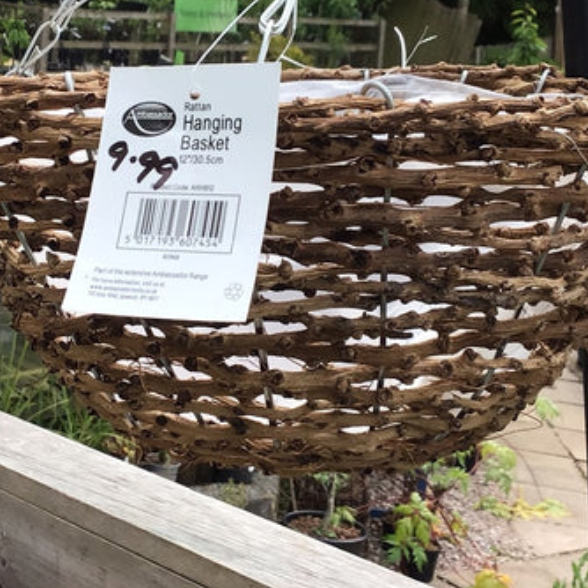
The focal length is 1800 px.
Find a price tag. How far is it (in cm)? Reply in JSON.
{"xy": [178, 194], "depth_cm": 69.1}
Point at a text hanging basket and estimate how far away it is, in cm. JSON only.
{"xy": [345, 256], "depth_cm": 67.9}
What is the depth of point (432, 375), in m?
0.687
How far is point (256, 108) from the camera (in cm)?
68.4
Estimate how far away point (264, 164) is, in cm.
68.1
